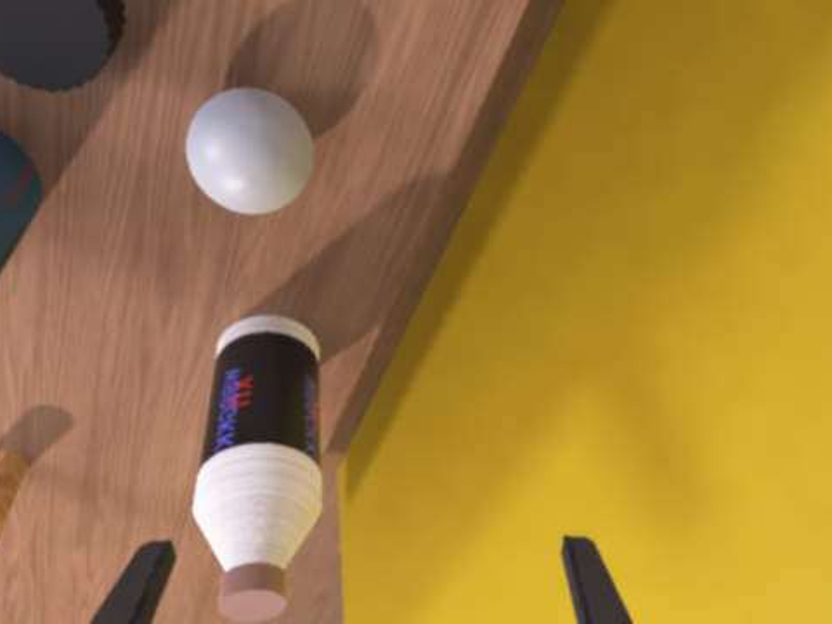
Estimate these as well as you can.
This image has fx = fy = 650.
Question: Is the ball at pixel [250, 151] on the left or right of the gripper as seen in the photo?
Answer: left

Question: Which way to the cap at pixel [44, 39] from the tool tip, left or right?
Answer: left

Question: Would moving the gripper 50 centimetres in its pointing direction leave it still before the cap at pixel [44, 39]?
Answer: no

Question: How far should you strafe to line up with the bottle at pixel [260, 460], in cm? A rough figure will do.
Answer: left by 7 centimetres

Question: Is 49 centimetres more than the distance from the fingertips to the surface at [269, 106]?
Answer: yes

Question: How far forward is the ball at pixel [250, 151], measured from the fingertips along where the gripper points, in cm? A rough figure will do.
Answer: 18 centimetres

